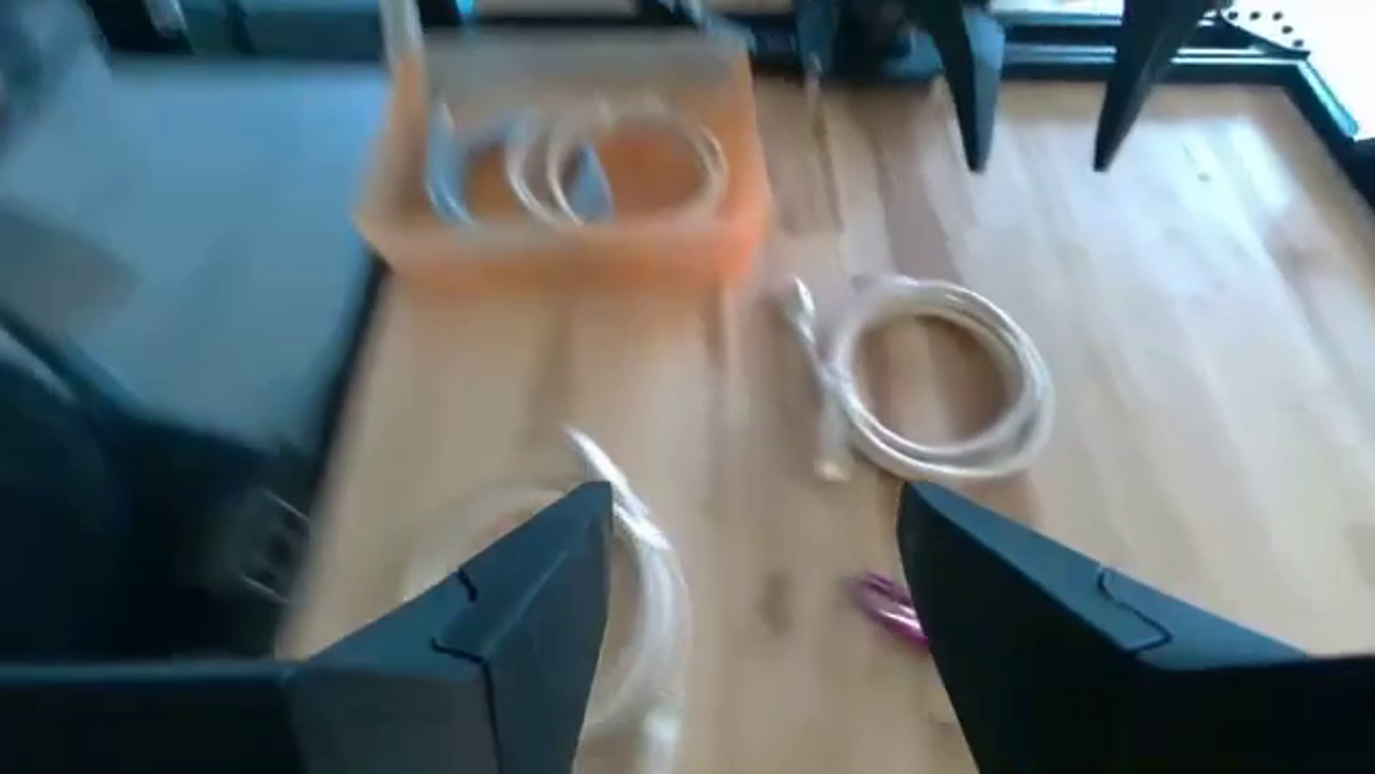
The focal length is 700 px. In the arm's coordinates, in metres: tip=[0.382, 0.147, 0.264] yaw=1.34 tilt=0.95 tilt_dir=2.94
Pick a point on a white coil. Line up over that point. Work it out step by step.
White coil: pixel (991, 454)
Going straight down, the gripper lands at: (745, 737)
Gap right in the picture ≈ 0.152 m
Gap up in the picture ≈ 0.151 m
Picture right, in the arm's axes = (cos(yaw), sin(yaw)) = (cos(1.34), sin(1.34)) = (0.229, 0.973)
Picture up, in the arm's axes = (-sin(yaw), cos(yaw)) = (-0.973, 0.229)
Move = gap right * picture right + gap up * picture up = 0.152 * (0.229, 0.973) + 0.151 * (-0.973, 0.229) = (-0.112, 0.182) m
Goal = tip + move = (0.382, 0.147) + (-0.112, 0.182) = (0.270, 0.329) m
Distance to move = sqrt((-0.112)^2 + 0.182^2) = 0.214 m
Lined up to begin with (within 0.02 m)? 0.214 >= 0.02, so no
